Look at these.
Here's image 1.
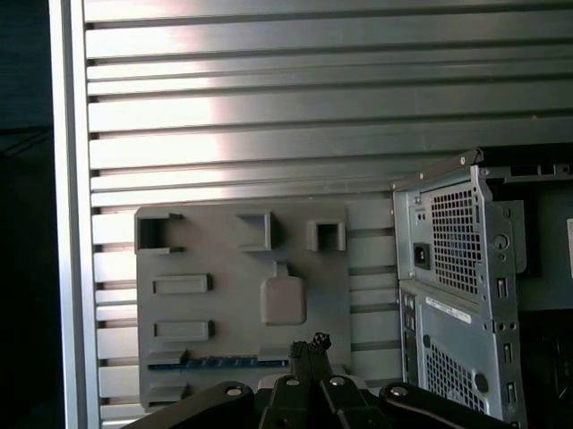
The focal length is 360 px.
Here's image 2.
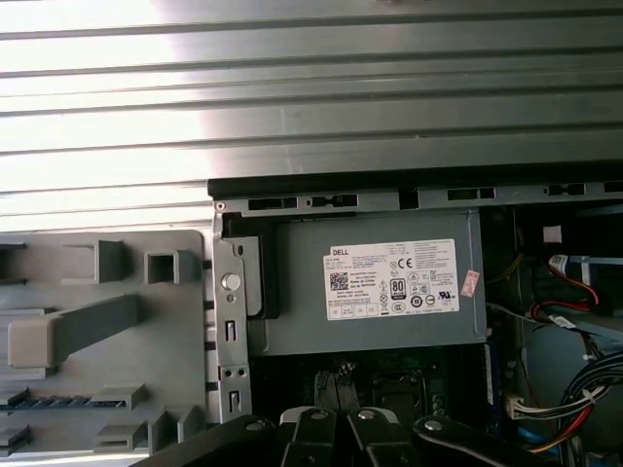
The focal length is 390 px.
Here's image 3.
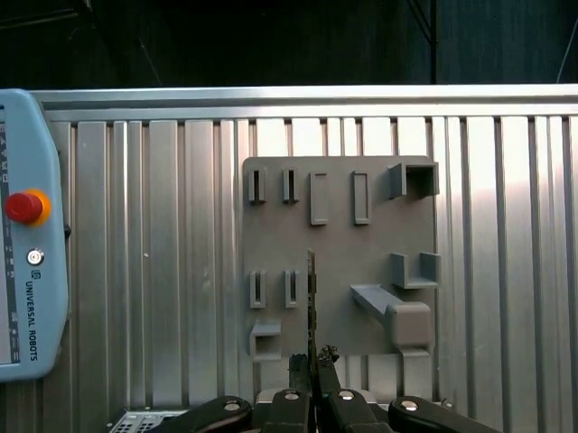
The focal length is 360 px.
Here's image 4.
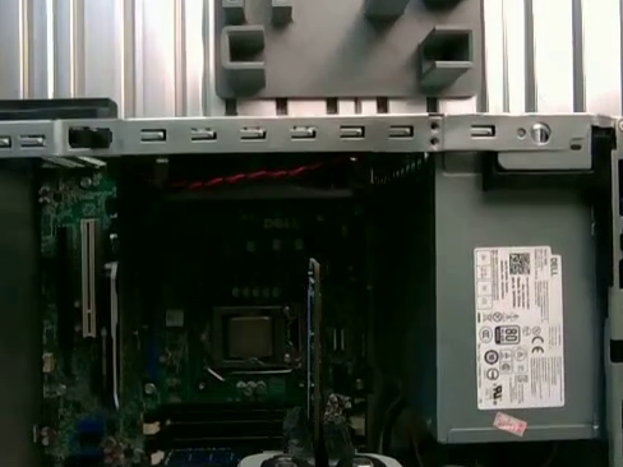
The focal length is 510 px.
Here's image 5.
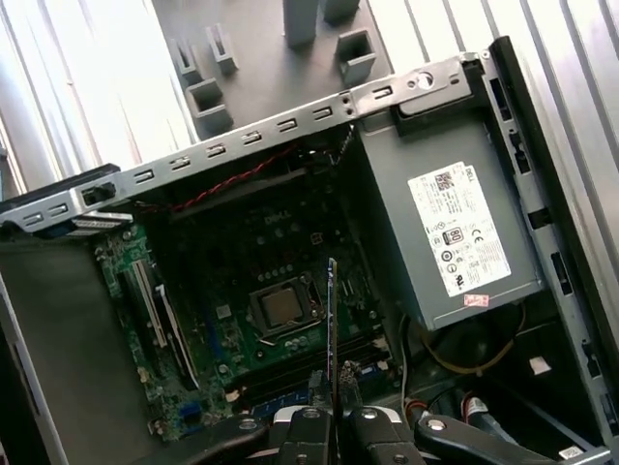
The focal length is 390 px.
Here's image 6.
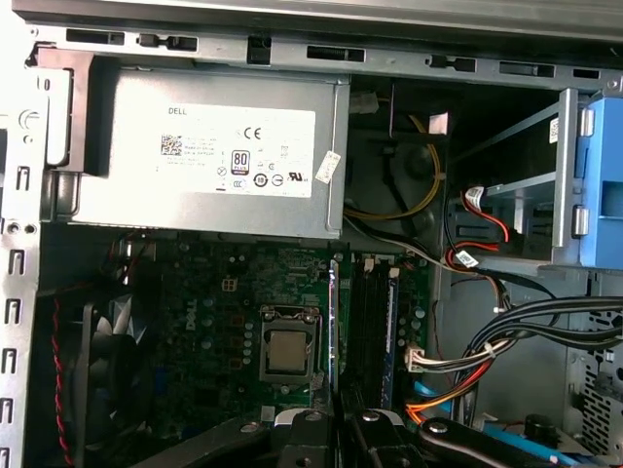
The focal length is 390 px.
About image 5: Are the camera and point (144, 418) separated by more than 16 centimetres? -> yes
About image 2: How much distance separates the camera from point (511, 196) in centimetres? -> Point (511, 196) appears at a camera distance of 21.7 centimetres.
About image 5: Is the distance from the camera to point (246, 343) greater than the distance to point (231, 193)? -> yes
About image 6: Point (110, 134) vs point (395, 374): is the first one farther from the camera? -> no
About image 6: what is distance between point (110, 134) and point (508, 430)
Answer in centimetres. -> The real-world distance between point (110, 134) and point (508, 430) is approximately 38.1 centimetres.
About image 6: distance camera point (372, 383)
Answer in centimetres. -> Along the camera's viewing axis, point (372, 383) is 32.4 centimetres out.
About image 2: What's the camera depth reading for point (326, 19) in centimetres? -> The distance between the lens and point (326, 19) is 38.9 centimetres.
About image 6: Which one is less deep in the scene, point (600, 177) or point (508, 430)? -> Of point (600, 177) and point (508, 430), the one in front from the camera's view is point (600, 177).
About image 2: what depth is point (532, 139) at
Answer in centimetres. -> The camera sees point (532, 139) at a depth of 38.8 centimetres.
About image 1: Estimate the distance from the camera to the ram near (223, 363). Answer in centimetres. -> The estimated depth of the ram near (223, 363) from the camera is 35.0 centimetres.
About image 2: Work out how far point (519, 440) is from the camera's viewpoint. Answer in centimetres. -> The photo places point (519, 440) at a depth of 33.7 centimetres.
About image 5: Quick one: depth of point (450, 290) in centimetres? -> In camera coordinates, point (450, 290) has a depth of 23.9 centimetres.
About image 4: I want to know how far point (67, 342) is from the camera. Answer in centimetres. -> Point (67, 342) has a depth from the camera of 36.5 centimetres.
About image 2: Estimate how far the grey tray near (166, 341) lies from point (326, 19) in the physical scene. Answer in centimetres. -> The actual distance between point (326, 19) and the grey tray near (166, 341) is close to 35.8 centimetres.
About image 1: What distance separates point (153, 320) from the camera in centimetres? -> In camera coordinates, point (153, 320) has a depth of 36.2 centimetres.
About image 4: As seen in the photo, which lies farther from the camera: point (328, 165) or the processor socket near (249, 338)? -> Checking point (328, 165) against the processor socket near (249, 338), the farther from the camera turns out to be the processor socket near (249, 338).
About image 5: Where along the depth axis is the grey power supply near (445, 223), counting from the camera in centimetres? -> From the lens, the grey power supply near (445, 223) is about 23.9 centimetres away.
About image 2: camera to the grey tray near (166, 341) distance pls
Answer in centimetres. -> The z-distance from the camera to the grey tray near (166, 341) is 37.1 centimetres.
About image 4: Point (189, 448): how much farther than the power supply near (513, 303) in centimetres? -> Relative to the power supply near (513, 303), point (189, 448) is further back by 11.9 centimetres.
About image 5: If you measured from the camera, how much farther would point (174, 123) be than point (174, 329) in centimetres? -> Taking point (174, 329) as the reference, point (174, 123) is farther away by 8.4 centimetres.
